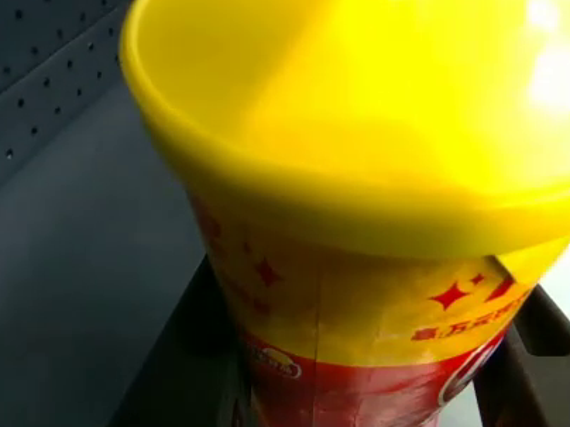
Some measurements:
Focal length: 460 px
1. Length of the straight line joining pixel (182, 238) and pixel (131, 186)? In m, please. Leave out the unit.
0.062
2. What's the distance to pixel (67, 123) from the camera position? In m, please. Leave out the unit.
0.376
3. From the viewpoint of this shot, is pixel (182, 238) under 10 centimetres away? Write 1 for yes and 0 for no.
0
